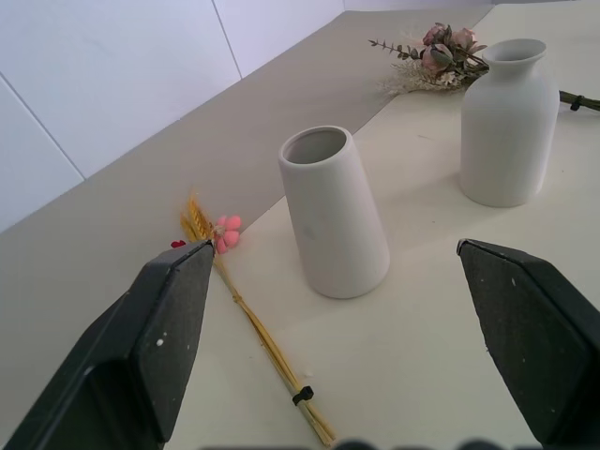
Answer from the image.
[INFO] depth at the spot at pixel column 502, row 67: 0.285 m
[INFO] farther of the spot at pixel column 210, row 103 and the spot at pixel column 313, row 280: The spot at pixel column 210, row 103
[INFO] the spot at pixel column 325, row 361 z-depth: 0.290 m
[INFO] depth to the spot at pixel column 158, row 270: 0.076 m
